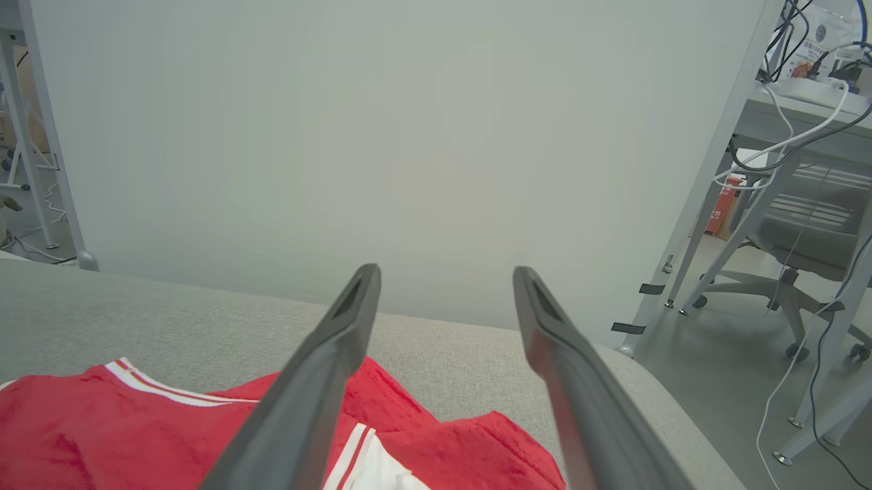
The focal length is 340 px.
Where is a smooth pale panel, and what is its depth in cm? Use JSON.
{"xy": [340, 136], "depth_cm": 56.5}
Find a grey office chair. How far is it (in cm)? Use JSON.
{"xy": [803, 239], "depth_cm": 101.5}
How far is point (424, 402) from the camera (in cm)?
31.5
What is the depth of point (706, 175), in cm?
55.4
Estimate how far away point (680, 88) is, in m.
0.50
